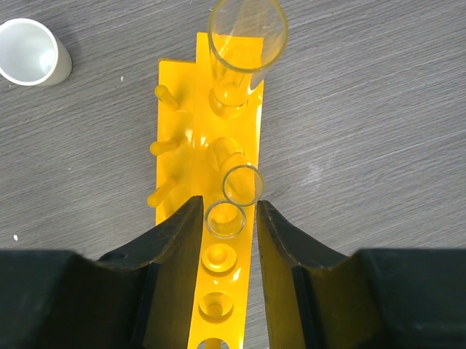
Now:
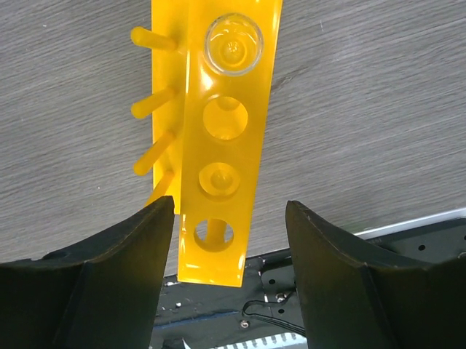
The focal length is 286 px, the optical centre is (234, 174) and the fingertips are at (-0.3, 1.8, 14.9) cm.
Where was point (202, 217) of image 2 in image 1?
[202, 337]
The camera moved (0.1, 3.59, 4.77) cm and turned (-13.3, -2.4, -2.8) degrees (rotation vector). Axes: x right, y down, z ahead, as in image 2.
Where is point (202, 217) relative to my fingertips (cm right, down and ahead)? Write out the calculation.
In image 1: (202, 337)
Lens distortion: small, but the shift is too small to rely on once the turn is undone
Depth ≈ 15.1 cm
Right of the camera = (x - centre x) × depth / focal length = (202 - 234) × 15.1 / 286 = -1.7 cm
Down from the camera = (y - centre y) × depth / focal length = (217 - 174) × 15.1 / 286 = 2.3 cm
Offset = (right, down, depth) - fingertips = (-1.7, 2.3, 15.1) - (-0.3, 1.8, 14.9) = (-1.4, 0.5, 0.2) cm
Between the fingers? yes
